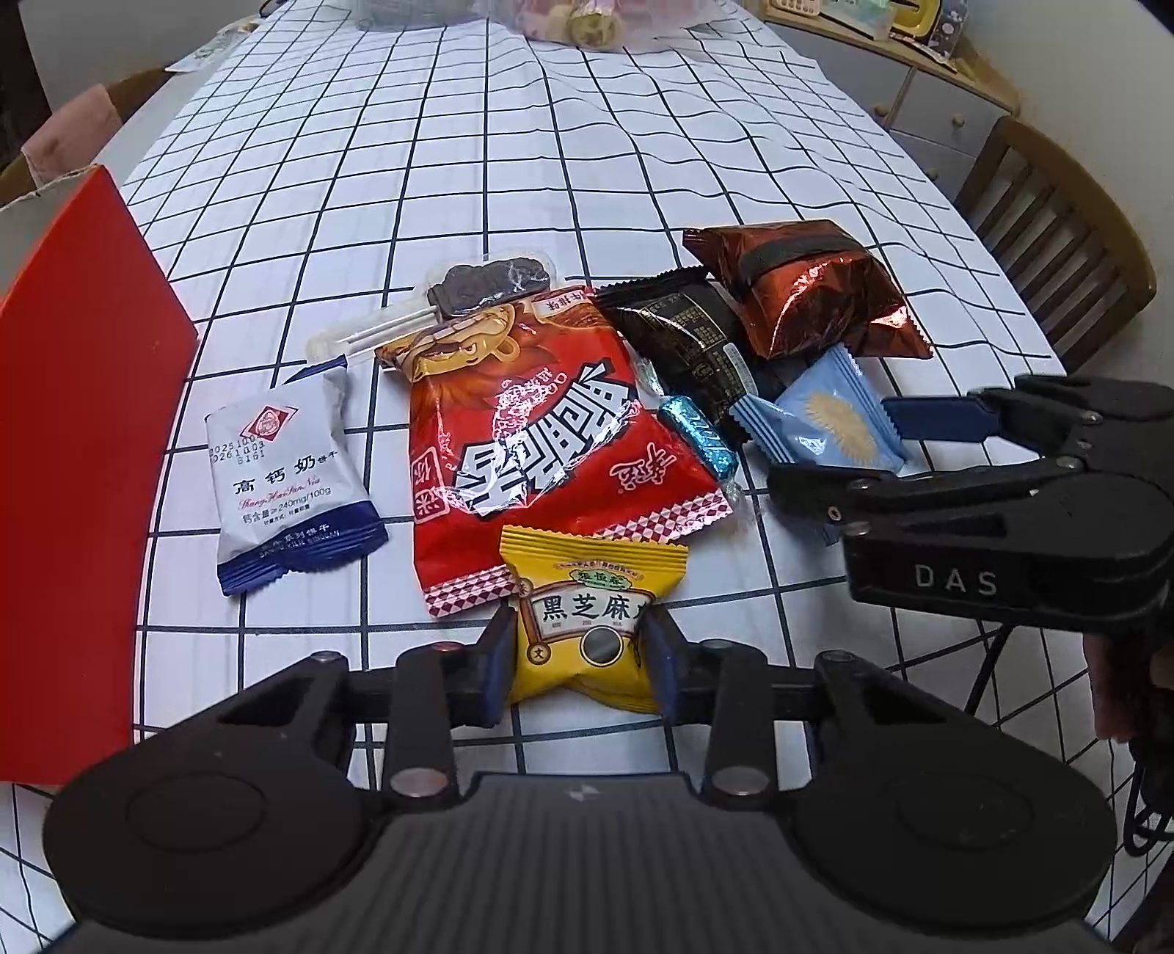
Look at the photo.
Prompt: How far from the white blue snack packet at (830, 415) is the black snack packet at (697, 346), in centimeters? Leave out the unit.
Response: 5.6

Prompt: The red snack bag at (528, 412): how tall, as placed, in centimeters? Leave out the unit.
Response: 3.2

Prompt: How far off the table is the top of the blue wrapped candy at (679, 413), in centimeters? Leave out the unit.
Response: 2.3

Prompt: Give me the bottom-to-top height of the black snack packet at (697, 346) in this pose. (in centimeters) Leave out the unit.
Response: 3.1

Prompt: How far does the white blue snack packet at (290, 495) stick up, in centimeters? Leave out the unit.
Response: 1.9

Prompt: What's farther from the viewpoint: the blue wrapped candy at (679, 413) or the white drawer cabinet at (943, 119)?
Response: white drawer cabinet

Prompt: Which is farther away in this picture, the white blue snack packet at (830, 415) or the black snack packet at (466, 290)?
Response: black snack packet

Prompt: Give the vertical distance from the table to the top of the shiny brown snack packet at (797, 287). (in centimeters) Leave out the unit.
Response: 5.3

